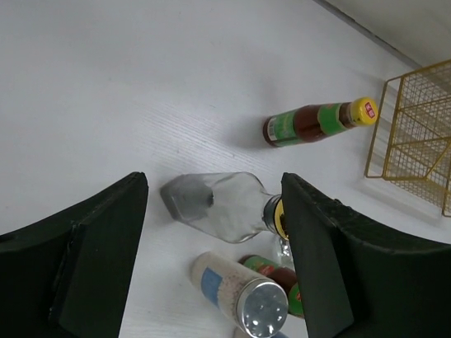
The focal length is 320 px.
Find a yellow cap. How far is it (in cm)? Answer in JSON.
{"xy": [364, 110], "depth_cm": 36.0}
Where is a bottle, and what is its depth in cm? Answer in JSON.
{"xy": [312, 123], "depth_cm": 42.0}
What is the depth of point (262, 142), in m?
0.52
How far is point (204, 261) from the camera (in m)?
0.43
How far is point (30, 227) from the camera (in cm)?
8.5
